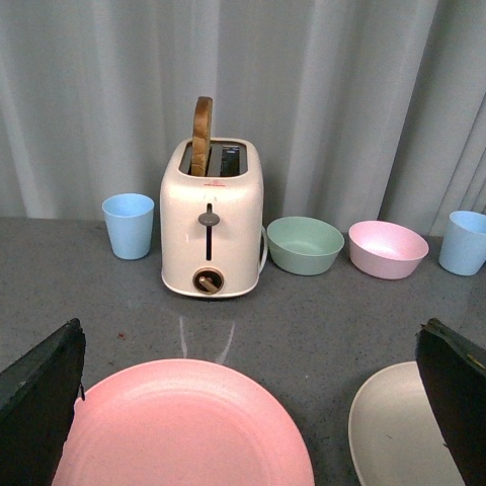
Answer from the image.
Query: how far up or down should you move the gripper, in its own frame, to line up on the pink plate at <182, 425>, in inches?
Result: down: 11.1
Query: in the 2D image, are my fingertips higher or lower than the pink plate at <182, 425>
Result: higher
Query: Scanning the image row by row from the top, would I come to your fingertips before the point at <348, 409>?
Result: yes
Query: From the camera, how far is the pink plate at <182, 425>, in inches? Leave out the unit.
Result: 15.7
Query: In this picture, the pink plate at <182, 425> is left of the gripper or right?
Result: left
